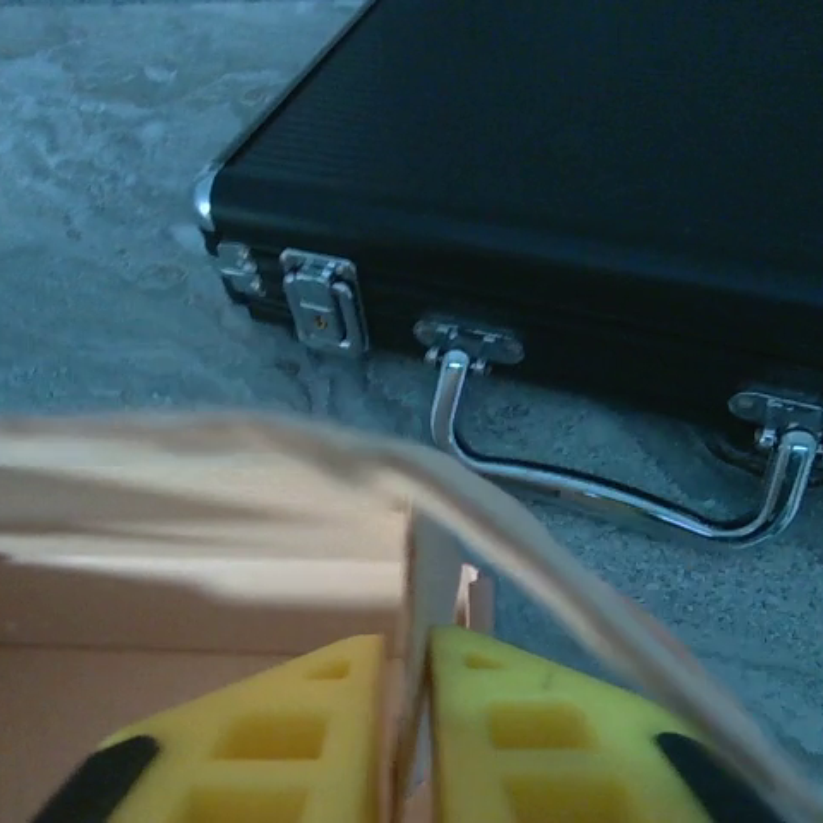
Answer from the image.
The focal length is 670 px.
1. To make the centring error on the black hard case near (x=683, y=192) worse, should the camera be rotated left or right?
left
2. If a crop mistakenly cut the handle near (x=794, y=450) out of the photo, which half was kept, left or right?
left
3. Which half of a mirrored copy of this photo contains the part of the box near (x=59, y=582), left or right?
right
